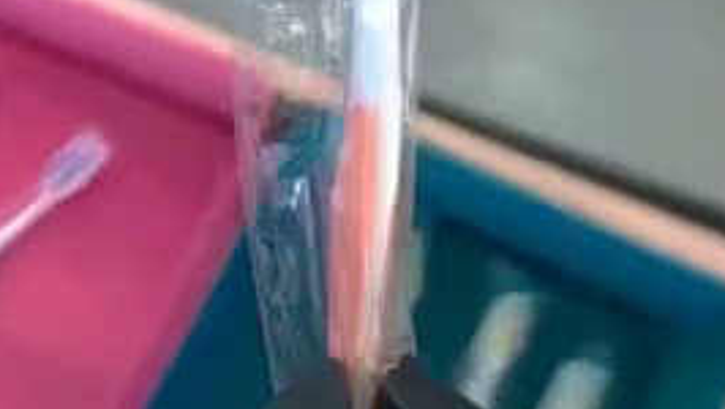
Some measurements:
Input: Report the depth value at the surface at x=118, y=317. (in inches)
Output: 14.9 in
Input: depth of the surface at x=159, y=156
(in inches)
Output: 15.7 in
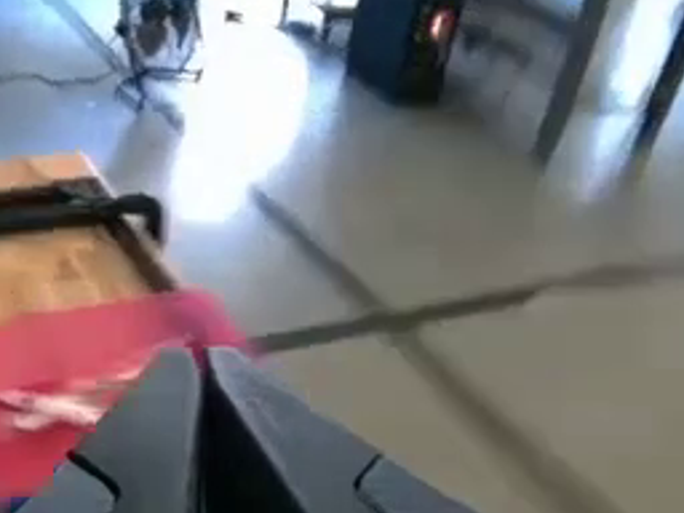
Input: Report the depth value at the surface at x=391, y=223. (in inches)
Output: 114.4 in
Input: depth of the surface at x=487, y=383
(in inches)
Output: 90.4 in
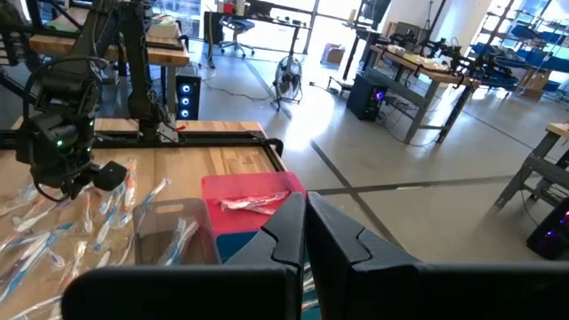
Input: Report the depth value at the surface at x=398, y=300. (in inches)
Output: 1.5 in
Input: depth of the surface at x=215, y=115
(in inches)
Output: 117.2 in
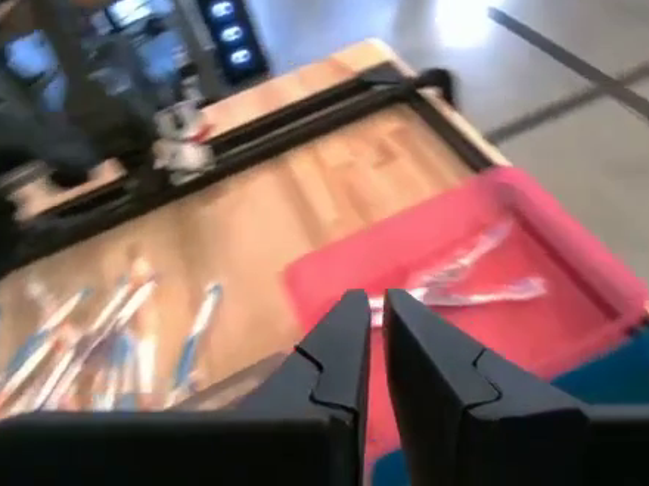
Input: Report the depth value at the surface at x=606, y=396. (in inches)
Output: 14.4 in
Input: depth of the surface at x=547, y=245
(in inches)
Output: 17.9 in
